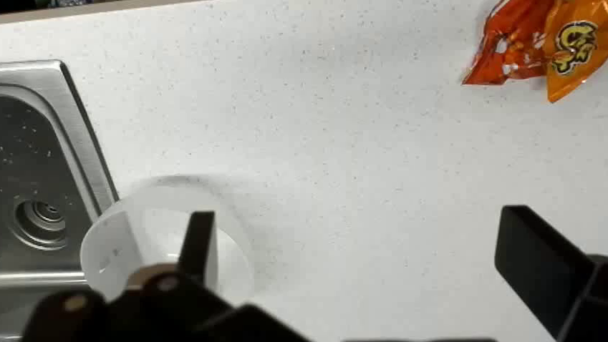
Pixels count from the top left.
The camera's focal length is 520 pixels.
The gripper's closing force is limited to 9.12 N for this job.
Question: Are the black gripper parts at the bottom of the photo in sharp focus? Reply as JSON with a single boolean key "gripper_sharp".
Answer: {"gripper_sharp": false}

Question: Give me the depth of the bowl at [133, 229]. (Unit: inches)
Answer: I'd estimate 26.0 in.

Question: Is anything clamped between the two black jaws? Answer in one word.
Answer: No

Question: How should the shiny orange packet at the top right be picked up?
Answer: Pinch it gently so the wrapper doesn't tear and the contents aren't crushed.

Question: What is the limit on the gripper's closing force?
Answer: The closing force is limited to 9.12 N.

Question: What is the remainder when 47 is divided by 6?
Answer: The remainder is 5

